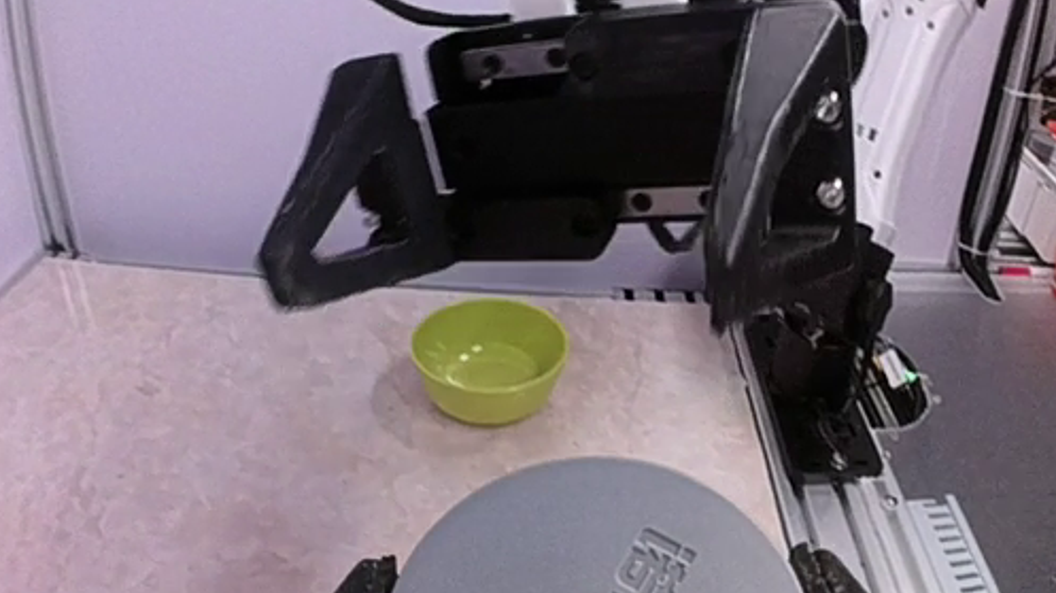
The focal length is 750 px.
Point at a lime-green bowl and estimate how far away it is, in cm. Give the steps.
Position in the image: (489, 358)
Edges: (415, 362), (564, 362)
Size in the image = 564 - 415 = 149 px
Physical size ≈ 10.6 cm
Distance from the camera = focal length · physical size / size in the image = 750 · 10.6 / 149 = 53.4 cm
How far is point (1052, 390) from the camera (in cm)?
56.3
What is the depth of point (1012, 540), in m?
0.416
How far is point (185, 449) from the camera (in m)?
0.457
